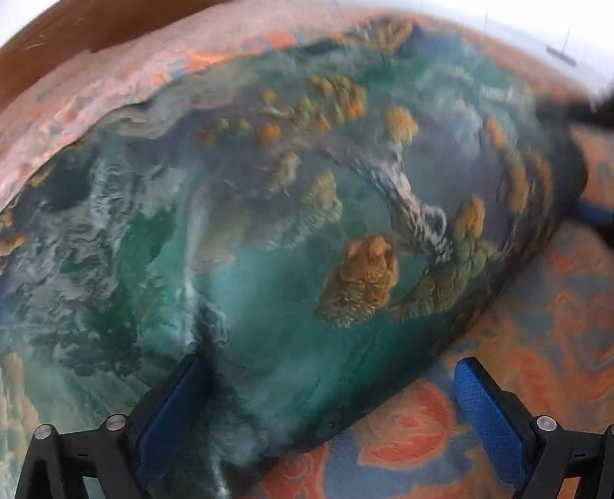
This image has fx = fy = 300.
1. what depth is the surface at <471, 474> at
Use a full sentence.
The range from the camera to the surface at <471, 474> is 3.1 inches.
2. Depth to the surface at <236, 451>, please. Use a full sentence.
From the lens, the surface at <236, 451> is about 3.4 inches away.
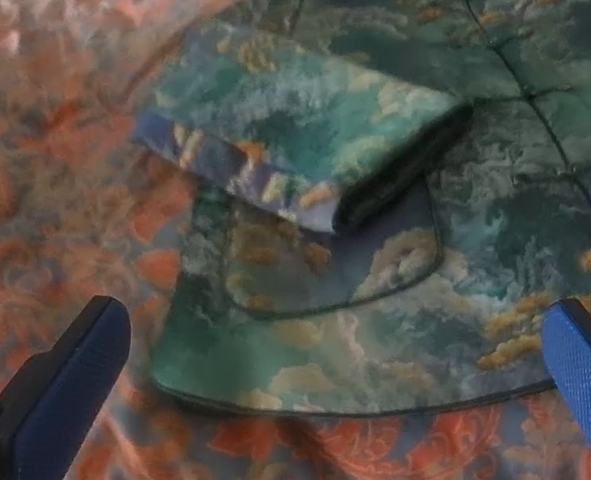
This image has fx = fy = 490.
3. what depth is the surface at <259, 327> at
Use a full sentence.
The range from the camera to the surface at <259, 327> is 12.5 inches.
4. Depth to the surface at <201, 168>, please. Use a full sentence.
From the lens, the surface at <201, 168> is about 16.2 inches away.
